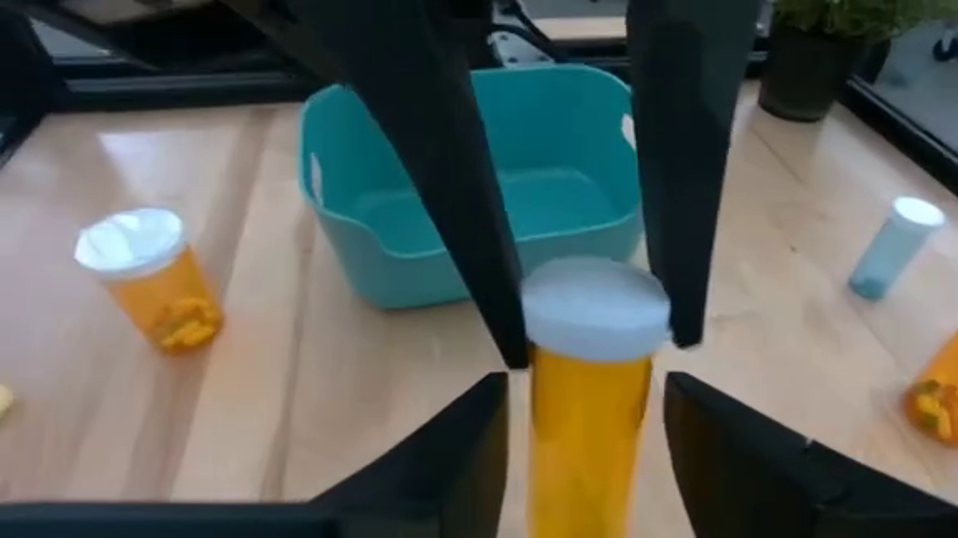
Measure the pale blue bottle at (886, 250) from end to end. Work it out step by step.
Real span ~ 6.4 cm
Edges: (853, 291), (926, 203)
Span in pixels = sqrt((926 - 853)**2 + (291 - 203)**2) = 114 px
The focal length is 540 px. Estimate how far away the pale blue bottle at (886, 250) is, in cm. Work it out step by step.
Distance from the camera = focal length * real span / span in pixels = 540 * 6.4 / 114 = 30.3 cm
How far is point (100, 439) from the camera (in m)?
0.251
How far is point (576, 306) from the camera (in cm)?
9.2
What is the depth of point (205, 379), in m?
0.276
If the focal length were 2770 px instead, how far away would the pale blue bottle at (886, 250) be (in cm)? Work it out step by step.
Distance from the camera = focal length * real span / span in pixels = 2770 * 6.4 / 114 = 155.5 cm
